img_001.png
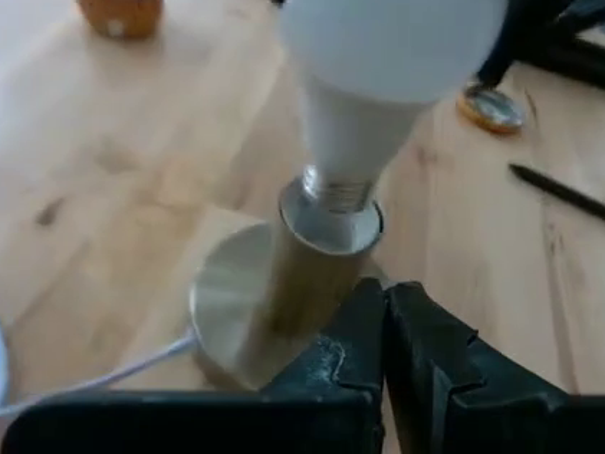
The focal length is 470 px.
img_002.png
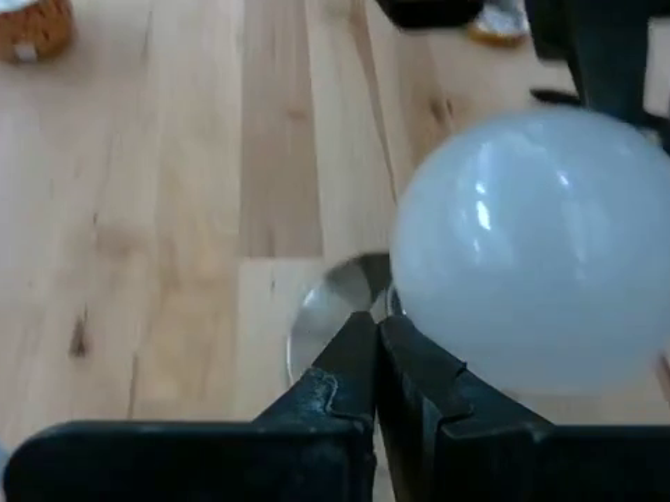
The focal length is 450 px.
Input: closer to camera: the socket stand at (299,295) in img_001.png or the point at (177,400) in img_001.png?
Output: the point at (177,400) in img_001.png
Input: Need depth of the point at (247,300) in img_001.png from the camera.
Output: 8.6 in
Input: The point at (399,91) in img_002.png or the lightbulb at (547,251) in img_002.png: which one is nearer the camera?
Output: the lightbulb at (547,251) in img_002.png
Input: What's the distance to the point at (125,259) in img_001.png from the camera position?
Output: 9.4 in
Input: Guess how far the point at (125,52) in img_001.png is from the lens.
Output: 14.1 in
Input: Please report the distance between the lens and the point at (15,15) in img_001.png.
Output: 14.3 in
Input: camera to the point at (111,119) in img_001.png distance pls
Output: 12.0 in
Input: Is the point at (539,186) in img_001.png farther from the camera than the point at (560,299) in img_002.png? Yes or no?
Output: yes
